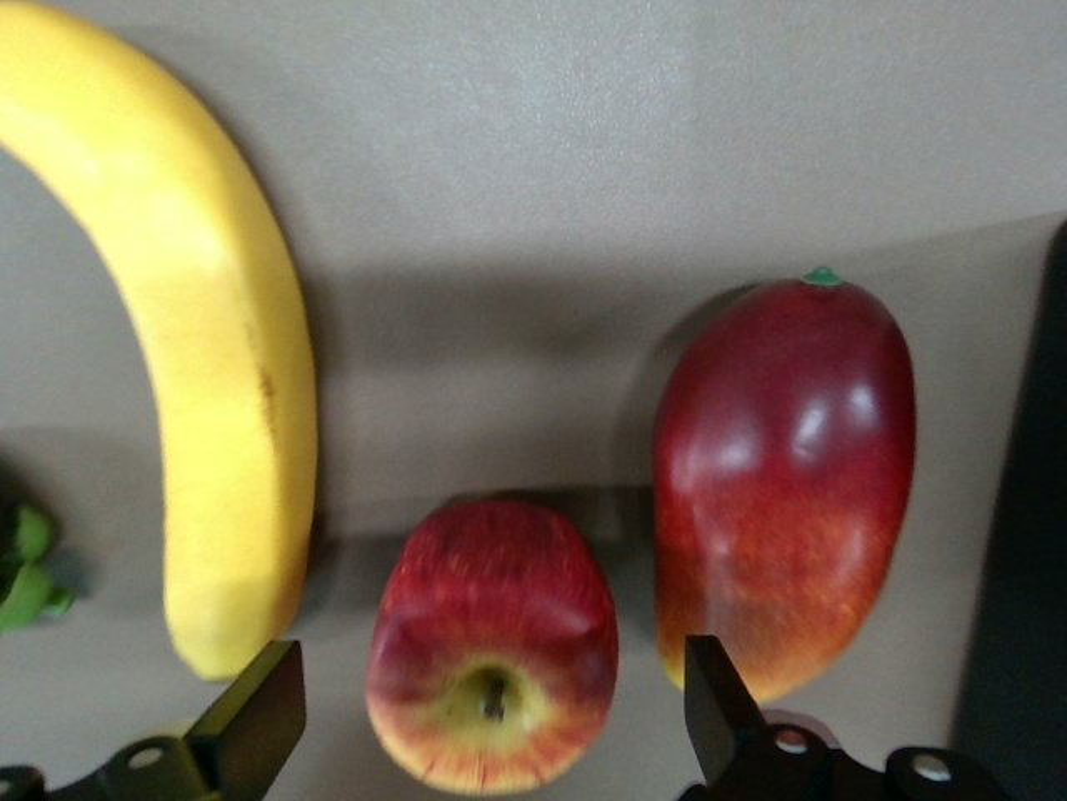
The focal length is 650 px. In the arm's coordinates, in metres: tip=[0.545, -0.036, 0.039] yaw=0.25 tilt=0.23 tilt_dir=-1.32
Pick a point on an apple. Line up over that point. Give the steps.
Apple: at (494, 646)
Where the gripper would land: (498, 652)
Offset right in the picture ≈ 0.000 m
Offset up in the picture ≈ 0.008 m
Picture right, in the arm's axes = (cos(yaw), sin(yaw)) = (cos(0.25), sin(0.25)) = (0.969, 0.247)
Picture up, in the arm's axes = (-sin(yaw), cos(yaw)) = (-0.247, 0.969)
Move = offset right × picture right + offset up × picture up = 0.000 × (0.969, 0.247) + 0.008 × (-0.247, 0.969) = (-0.002, 0.008) m
Goal = tip + move = (0.545, -0.036) + (-0.002, 0.008) = (0.543, -0.028) m
Length of the move = √((-0.002)² + 0.008²) = 0.008 m
Lined up to begin with (within 0.02 m)? 0.008 < 0.02, so yes
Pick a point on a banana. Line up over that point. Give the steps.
Banana: at (117, 137)
Where the gripper would land: (498, 652)
Offset right in the picture ≈ -0.082 m
Offset up in the picture ≈ 0.124 m
Picture right, in the arm's axes = (cos(yaw), sin(yaw)) = (cos(0.25), sin(0.25)) = (0.969, 0.247)
Picture up, in the arm's axes = (-sin(yaw), cos(yaw)) = (-0.247, 0.969)
Move = offset right × picture right + offset up × picture up = -0.082 × (0.969, 0.247) + 0.124 × (-0.247, 0.969) = (-0.110, 0.100) m
Goal = tip + move = (0.545, -0.036) + (-0.110, 0.100) = (0.435, 0.064) m
Length of the move = √((-0.110)² + 0.100²) = 0.149 m
Lined up to begin with (within 0.02 m)? 0.149 ≥ 0.02, so no
